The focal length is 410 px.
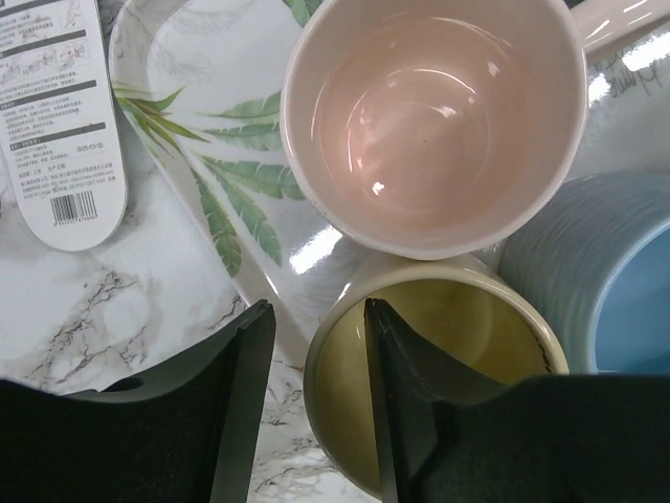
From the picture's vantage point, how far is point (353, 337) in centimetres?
17.1

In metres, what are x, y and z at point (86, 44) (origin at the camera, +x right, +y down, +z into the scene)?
(-0.131, -0.110, 0.210)

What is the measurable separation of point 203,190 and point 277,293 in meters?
0.070

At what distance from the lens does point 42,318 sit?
256mm

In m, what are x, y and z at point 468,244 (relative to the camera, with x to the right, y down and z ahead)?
(0.038, -0.004, 0.121)

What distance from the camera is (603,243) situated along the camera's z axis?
5.07 inches

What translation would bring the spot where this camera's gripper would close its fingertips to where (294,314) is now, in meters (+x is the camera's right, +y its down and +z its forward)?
(-0.017, 0.014, 0.079)

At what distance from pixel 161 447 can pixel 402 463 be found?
0.041 m

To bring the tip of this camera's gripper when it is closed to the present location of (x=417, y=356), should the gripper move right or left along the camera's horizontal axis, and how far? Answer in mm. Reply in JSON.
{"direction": "right", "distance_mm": 24}

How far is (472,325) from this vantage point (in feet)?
0.592

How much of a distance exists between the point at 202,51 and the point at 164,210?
0.088 meters

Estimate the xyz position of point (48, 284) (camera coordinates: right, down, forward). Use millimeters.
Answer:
(-180, 17, 252)

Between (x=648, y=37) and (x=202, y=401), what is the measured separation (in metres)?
0.235

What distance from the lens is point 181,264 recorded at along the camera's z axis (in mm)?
238

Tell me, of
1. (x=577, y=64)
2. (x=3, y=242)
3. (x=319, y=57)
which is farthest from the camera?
(x=3, y=242)

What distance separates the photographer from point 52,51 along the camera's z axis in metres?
0.213

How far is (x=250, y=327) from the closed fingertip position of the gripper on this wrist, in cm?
4.2

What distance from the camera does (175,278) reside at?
0.240m

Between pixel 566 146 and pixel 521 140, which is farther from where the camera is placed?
pixel 521 140

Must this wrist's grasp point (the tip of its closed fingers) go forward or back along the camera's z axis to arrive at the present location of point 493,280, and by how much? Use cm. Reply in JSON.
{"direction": "back", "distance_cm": 2.9}

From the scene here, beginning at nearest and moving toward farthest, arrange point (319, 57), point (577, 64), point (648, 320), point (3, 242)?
point (577, 64), point (319, 57), point (648, 320), point (3, 242)

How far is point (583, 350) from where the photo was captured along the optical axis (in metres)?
0.132

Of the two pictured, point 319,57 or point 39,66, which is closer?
point 319,57

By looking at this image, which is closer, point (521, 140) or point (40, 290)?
point (521, 140)

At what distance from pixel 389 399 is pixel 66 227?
8.53 inches

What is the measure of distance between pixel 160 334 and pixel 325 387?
143mm

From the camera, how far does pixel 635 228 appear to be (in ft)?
0.395
